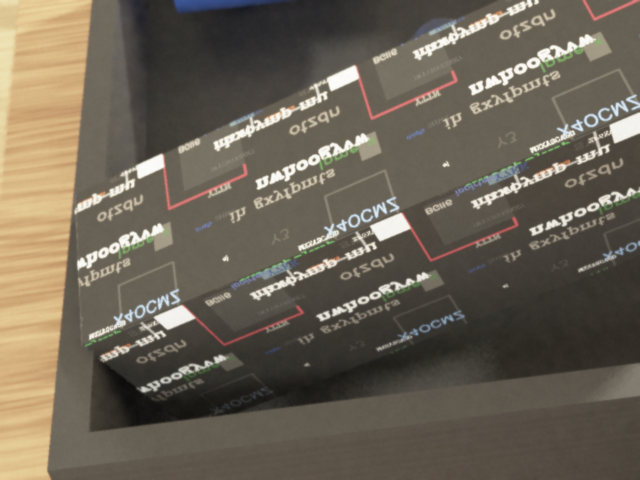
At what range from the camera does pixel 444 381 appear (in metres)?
0.384

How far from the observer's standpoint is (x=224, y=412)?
0.358 m

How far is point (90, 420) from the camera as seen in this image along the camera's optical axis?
297mm

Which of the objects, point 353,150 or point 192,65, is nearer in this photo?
point 353,150

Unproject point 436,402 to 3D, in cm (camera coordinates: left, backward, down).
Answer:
(-3.4, -29.2, 4.7)

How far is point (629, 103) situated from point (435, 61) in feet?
0.212

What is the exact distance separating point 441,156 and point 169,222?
0.299ft

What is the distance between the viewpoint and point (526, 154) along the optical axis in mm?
281

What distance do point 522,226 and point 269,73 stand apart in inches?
9.97

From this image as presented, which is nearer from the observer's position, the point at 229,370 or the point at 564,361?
the point at 229,370

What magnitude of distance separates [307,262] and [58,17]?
0.348m

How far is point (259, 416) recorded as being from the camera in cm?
29.2

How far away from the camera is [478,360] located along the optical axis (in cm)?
39.0

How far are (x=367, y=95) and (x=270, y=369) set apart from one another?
98 mm

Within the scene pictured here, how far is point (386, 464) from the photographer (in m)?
0.301

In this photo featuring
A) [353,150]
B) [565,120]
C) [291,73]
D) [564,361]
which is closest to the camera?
[565,120]

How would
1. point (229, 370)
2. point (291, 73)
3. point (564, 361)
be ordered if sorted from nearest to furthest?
point (229, 370) → point (564, 361) → point (291, 73)

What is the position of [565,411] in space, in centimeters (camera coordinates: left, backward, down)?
(-7.1, -29.1, 5.0)

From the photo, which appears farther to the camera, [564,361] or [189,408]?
[564,361]

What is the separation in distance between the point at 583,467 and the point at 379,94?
13.3 centimetres

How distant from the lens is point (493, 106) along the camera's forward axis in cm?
29.5

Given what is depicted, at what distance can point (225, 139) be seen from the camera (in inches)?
13.13

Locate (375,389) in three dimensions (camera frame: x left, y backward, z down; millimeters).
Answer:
(-21, -384, 57)
